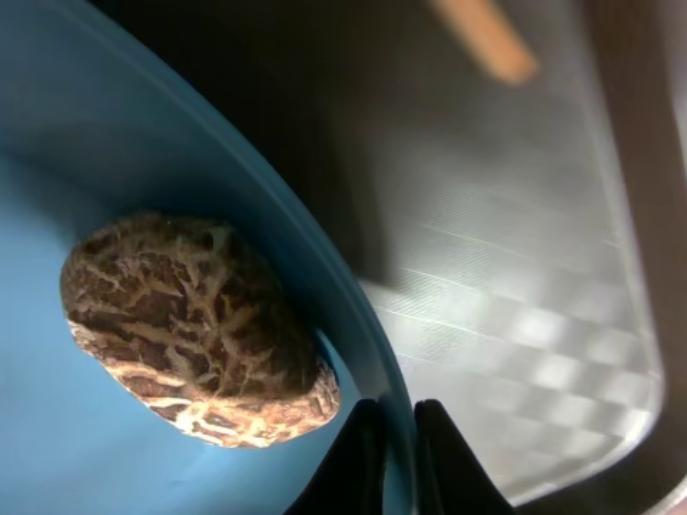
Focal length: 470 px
Does the left side of the frame lie nearer to the dark brown serving tray at pixel (540,288) than the right side does?

No.

Cutting the print down the middle and keeping only the right piece, would you still have most of the dark brown serving tray at pixel (540,288)?

Yes.

